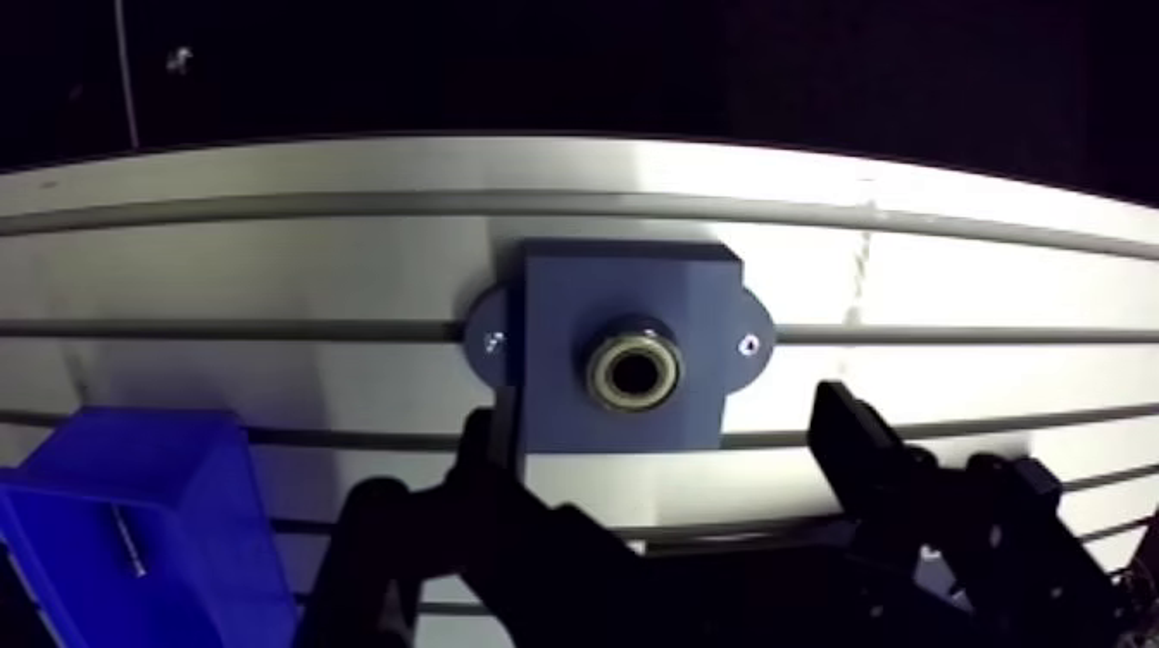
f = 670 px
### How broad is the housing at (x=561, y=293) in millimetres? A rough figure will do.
78 millimeters

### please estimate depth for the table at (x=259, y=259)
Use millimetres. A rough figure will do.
236 millimeters

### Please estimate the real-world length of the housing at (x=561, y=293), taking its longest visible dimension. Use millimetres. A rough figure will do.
120 millimeters

